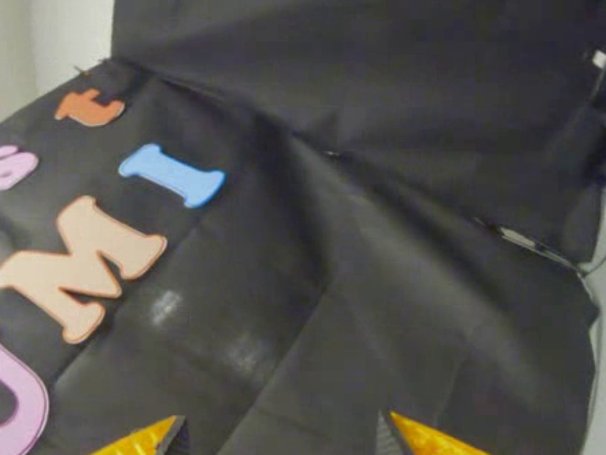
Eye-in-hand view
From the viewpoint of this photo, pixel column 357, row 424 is 757 millimeters away.
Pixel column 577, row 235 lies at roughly 1121 millimeters from the camera.
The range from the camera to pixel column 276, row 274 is 991 millimeters.
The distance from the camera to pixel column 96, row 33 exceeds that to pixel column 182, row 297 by 688 millimeters.
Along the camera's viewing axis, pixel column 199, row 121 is 1345 millimeters out.
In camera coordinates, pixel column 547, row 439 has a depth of 716 millimeters.
